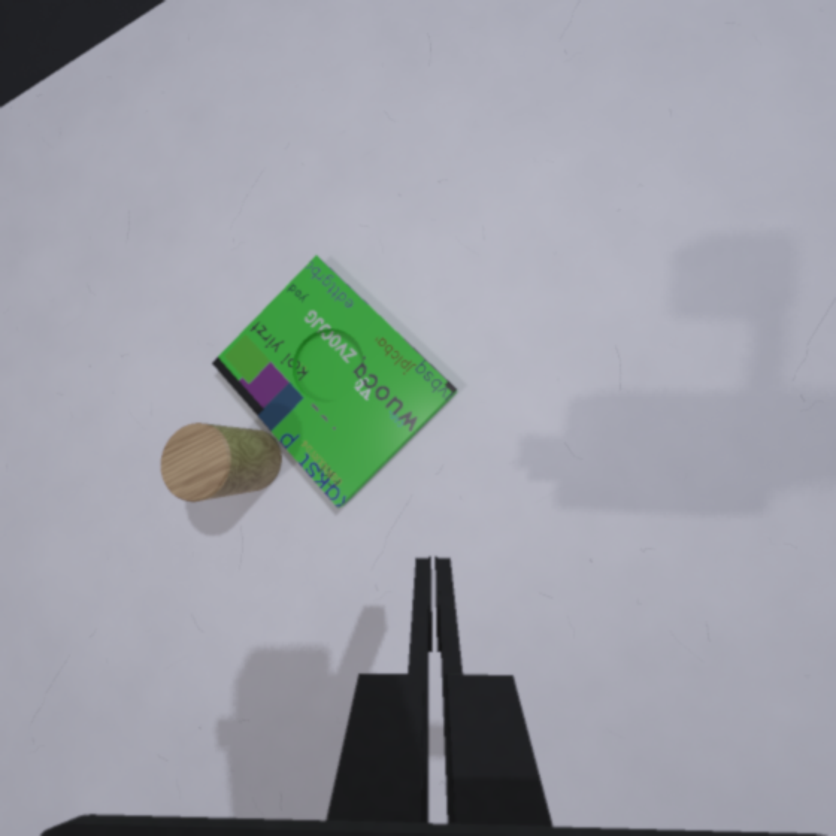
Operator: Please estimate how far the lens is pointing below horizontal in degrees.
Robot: 80 deg
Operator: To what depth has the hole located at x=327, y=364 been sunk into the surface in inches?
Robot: 0.2 inches
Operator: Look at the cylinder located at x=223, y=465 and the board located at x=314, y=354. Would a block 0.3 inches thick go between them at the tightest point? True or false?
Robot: False
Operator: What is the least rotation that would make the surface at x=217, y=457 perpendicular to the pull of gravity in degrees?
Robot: 0 deg
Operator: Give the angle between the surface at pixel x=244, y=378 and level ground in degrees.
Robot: 0 deg
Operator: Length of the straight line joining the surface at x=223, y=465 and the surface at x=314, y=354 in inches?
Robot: 3.7 inches
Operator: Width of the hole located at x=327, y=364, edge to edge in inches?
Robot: 2.1 inches
